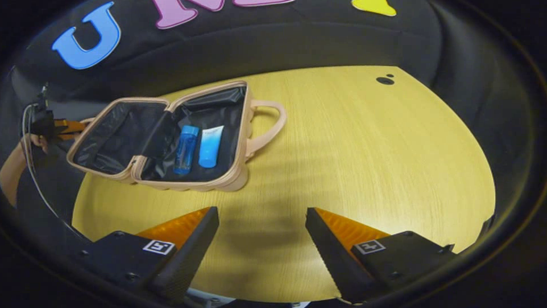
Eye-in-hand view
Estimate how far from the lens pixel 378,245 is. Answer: 2.6 in
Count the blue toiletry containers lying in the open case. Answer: There are two blue toiletry containers in the case.
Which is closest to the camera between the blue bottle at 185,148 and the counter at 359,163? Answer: the counter
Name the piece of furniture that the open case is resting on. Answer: A wooden table
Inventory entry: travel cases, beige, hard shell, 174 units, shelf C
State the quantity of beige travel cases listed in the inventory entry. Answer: The entry lists 174 units.
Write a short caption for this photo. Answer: Open case with toiletries on a table
